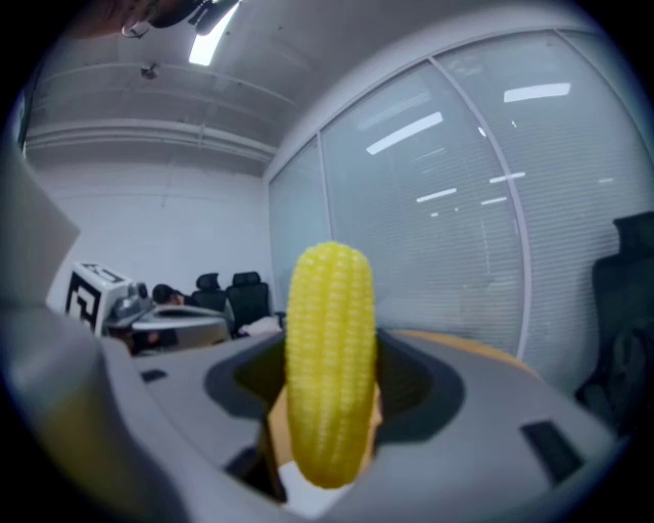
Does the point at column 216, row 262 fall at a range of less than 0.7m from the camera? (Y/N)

N

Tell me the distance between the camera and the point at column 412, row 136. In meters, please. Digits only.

0.65

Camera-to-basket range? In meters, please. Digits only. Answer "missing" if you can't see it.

missing

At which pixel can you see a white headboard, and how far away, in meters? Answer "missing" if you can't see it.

missing

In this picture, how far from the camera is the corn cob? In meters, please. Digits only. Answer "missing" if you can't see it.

0.06

